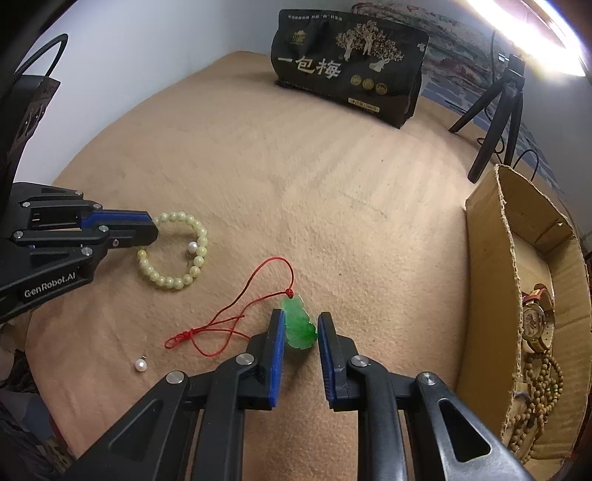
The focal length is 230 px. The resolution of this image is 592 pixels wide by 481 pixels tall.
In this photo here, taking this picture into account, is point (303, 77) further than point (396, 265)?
Yes

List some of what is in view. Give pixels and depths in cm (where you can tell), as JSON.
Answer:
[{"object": "red cord", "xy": [236, 315]}, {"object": "watch", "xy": [536, 322]}, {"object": "cardboard box", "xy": [492, 259], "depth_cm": 11.4}, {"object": "green jade pendant", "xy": [299, 326], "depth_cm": 12.7}]

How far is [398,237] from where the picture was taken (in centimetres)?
16.6

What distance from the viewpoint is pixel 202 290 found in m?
0.144

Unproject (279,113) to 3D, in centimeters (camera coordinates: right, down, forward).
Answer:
(-2.4, -18.5, 25.3)

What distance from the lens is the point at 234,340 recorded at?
0.424 ft

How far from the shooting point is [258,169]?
0.650 feet

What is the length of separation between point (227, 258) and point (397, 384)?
131mm

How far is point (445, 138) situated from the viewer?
259 mm

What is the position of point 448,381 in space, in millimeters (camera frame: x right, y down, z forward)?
(104, 85, 113)

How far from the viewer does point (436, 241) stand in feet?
0.543

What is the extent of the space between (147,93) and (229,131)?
339mm

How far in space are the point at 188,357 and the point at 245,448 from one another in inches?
2.69

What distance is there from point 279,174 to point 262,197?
0.105ft

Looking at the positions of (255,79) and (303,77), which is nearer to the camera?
(303,77)

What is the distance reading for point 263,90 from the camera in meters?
0.296

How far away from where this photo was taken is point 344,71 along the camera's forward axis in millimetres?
237
